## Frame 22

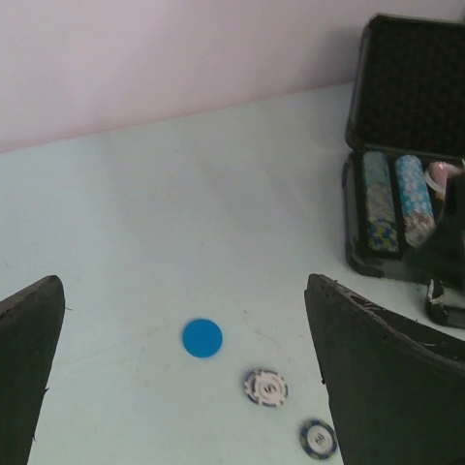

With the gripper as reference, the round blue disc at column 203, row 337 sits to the right.
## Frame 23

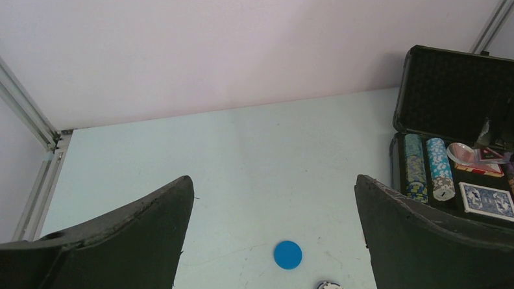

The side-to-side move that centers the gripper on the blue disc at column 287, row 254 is 2 cm right.
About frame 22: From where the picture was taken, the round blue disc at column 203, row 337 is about 52 cm away.
